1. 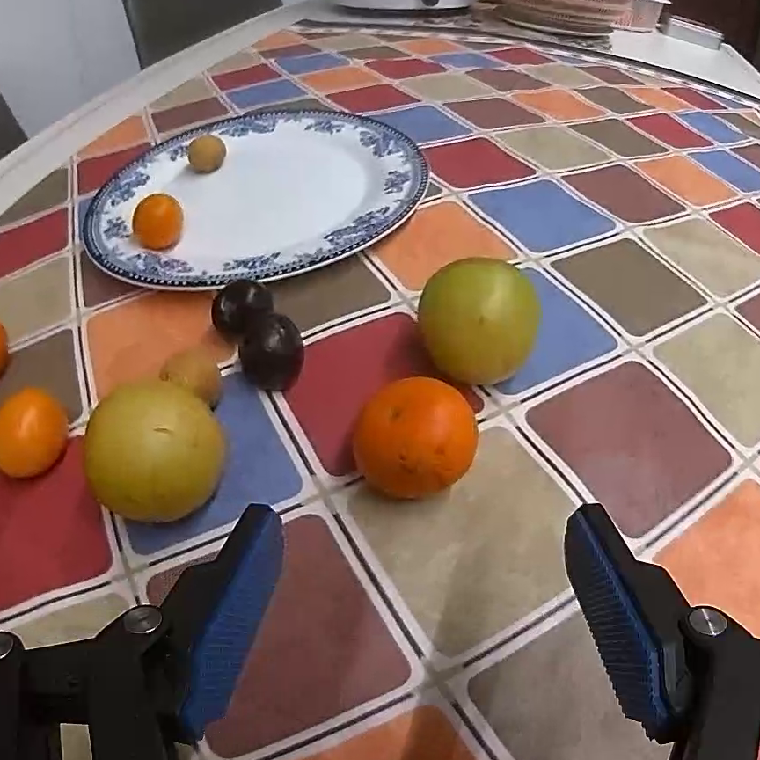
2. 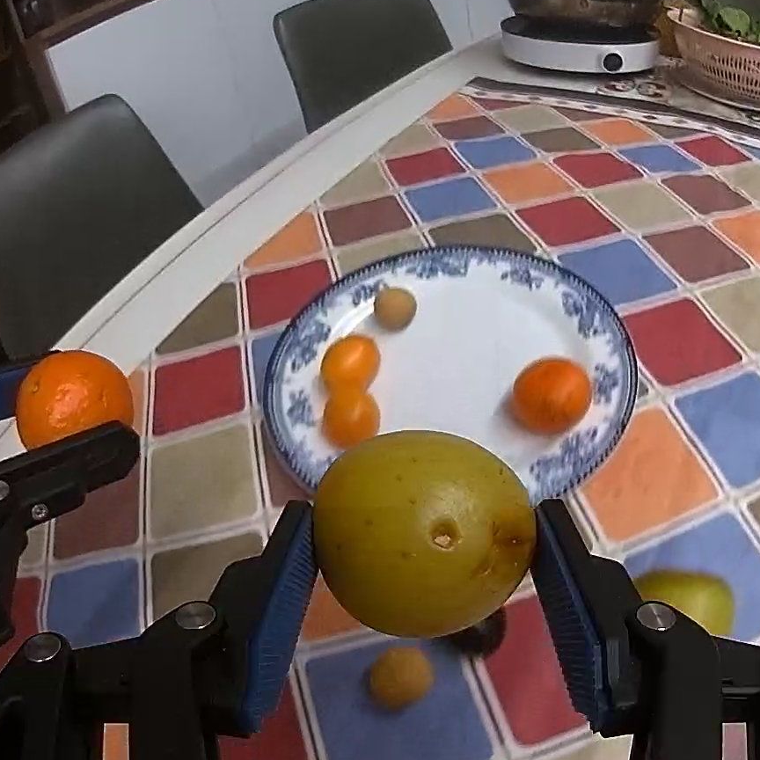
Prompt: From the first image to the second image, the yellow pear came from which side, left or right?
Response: left

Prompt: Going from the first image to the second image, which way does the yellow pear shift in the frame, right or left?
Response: right

